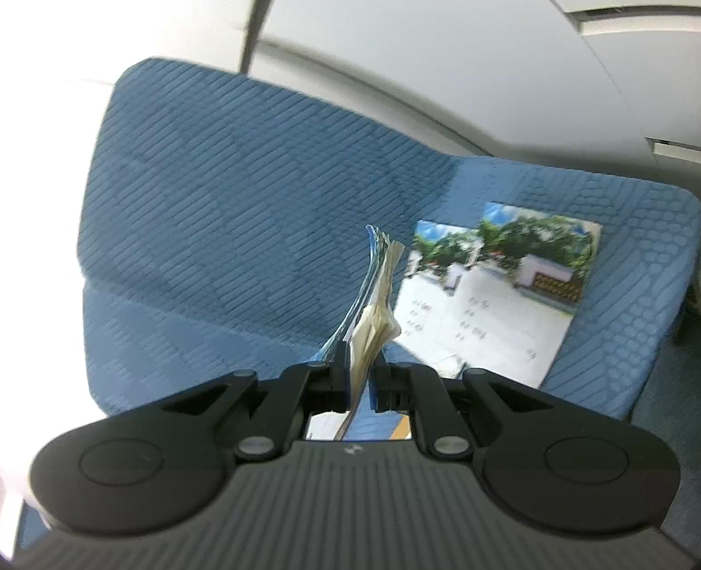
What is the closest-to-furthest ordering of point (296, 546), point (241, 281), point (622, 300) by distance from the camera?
point (296, 546) < point (622, 300) < point (241, 281)

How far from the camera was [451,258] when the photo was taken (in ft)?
1.26

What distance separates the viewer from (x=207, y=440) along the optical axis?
0.184 ft

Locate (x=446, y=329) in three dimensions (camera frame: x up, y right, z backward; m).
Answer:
(-0.052, 0.111, -0.373)

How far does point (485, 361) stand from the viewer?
31.1 centimetres

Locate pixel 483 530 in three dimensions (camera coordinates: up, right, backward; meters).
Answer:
(-0.038, 0.021, -0.038)

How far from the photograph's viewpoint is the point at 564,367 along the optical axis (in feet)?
0.76

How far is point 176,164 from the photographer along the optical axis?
0.32 meters

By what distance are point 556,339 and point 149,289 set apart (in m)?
0.49

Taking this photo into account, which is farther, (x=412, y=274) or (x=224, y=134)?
(x=412, y=274)

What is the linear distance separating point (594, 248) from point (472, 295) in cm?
15.0

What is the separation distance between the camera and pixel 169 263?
1.273 ft

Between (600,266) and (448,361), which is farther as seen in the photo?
(448,361)

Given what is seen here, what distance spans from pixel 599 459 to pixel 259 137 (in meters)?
0.38

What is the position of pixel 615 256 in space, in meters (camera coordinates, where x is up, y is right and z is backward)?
(0.021, 0.218, -0.205)

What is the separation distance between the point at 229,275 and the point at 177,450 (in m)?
0.39

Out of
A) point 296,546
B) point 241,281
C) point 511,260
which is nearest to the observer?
point 296,546

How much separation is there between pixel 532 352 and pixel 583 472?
0.834ft

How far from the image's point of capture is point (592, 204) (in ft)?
0.75

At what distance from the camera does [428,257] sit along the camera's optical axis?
42.3 cm

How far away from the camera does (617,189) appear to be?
0.21 meters

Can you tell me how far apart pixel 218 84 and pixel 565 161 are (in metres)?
0.46

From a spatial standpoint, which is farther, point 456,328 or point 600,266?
point 456,328
